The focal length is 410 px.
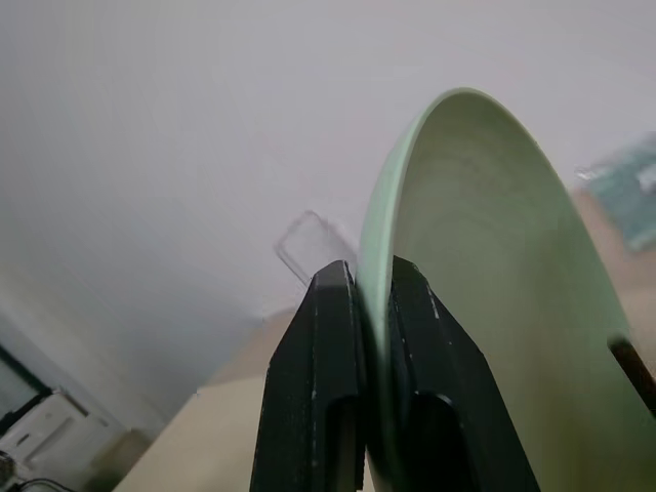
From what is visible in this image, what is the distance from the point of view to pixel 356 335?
0.066 metres

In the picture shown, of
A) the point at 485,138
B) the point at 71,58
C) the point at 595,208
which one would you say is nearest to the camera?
the point at 485,138

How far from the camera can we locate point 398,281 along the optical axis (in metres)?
0.074

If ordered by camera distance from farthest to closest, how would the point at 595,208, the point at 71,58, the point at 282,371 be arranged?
the point at 71,58 → the point at 595,208 → the point at 282,371

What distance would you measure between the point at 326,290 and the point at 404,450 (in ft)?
0.095

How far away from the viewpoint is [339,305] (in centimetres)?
7.0

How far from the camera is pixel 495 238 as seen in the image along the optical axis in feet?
0.546

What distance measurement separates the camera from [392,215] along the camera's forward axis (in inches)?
3.04

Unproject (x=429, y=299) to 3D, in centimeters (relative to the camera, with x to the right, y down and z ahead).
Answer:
(1.9, 0.9, 7.0)

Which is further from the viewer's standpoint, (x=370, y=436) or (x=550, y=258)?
(x=550, y=258)

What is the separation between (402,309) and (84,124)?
3.110ft

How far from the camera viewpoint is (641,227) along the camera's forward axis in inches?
13.33

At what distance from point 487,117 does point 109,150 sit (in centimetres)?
86.0

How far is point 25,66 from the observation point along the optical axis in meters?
0.819

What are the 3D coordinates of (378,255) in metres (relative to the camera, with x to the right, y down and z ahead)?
(0.011, 0.002, 0.075)

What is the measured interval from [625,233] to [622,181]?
0.242ft

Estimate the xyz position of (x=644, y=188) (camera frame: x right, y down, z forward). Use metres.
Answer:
(0.296, -0.053, 0.365)

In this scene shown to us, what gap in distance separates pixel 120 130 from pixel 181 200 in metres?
0.180

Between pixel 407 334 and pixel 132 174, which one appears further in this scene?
pixel 132 174

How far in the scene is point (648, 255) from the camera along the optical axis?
1.047ft

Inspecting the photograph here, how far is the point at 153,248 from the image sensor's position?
37.40 inches

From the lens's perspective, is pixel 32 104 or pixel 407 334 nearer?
pixel 407 334

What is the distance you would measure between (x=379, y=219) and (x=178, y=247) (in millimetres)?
885
